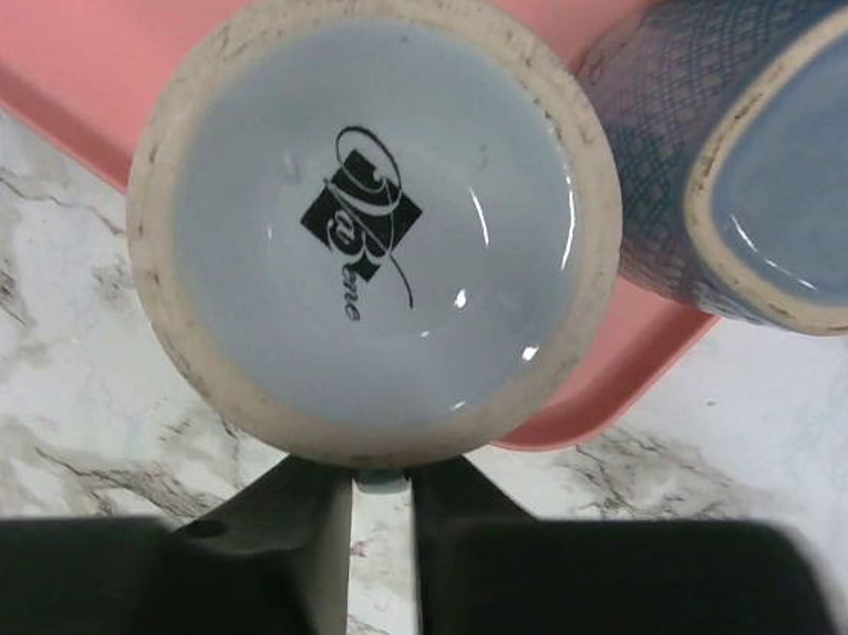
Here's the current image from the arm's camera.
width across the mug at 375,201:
2.6 inches
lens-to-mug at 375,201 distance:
3.2 inches
